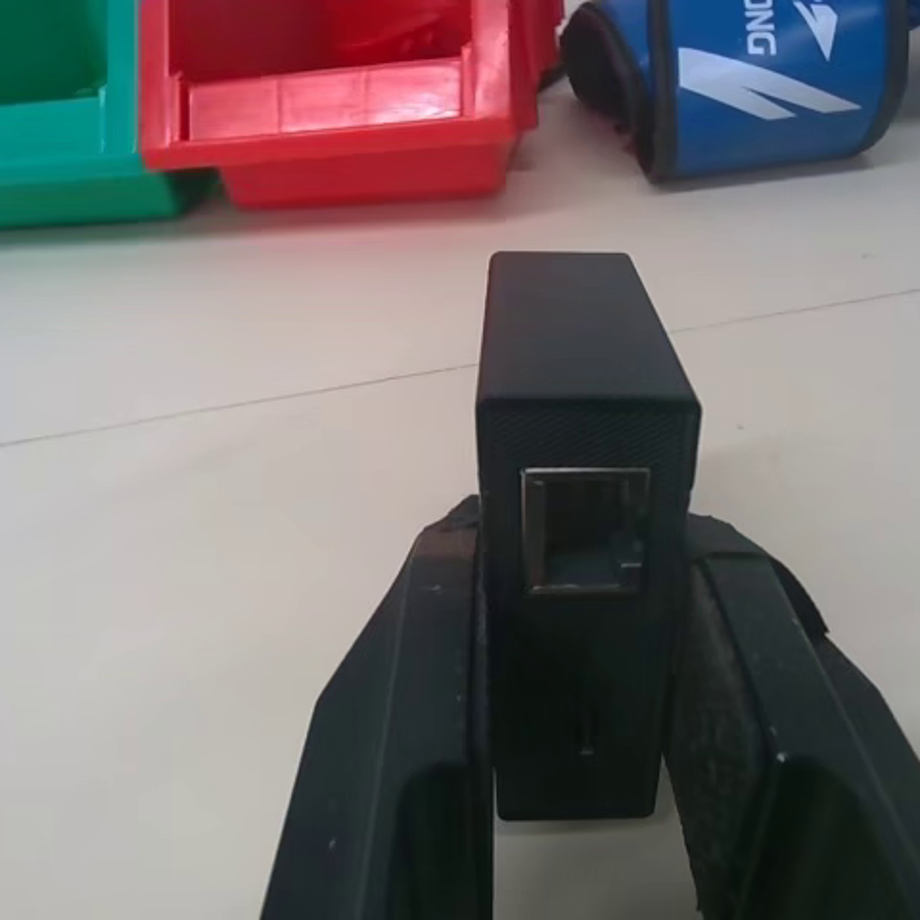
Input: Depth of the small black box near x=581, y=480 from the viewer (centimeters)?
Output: 7.1
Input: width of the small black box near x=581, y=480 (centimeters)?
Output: 1.9
